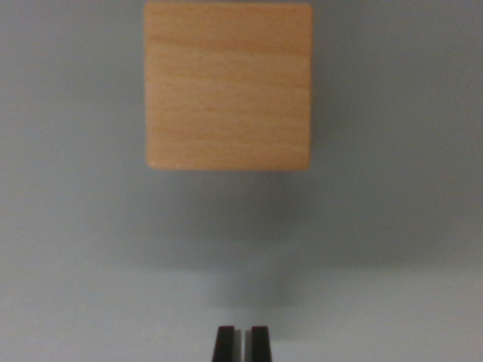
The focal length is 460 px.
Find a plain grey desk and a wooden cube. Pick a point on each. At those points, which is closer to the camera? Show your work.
Plain grey desk: at (392, 248), depth ≈ 16.6 cm
Wooden cube: at (229, 84), depth ≈ 12.2 cm
Comparison: 12.2 < 16.6
Closer to the camera: wooden cube
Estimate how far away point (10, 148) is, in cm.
16.1
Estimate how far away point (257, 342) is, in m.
0.134
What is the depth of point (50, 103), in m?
0.160
